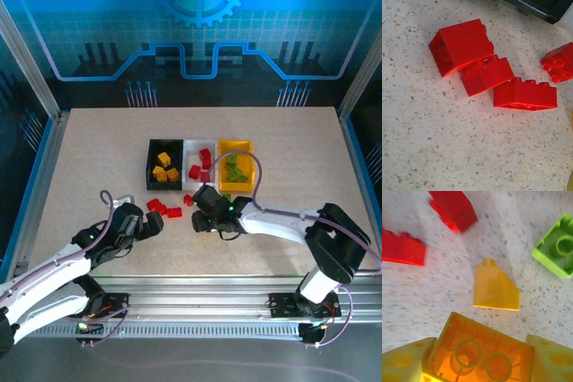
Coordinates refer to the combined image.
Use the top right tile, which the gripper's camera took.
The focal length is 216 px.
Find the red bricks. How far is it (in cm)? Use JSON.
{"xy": [485, 74], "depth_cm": 17.0}
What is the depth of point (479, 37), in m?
0.172
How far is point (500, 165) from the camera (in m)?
0.198
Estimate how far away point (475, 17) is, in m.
0.211
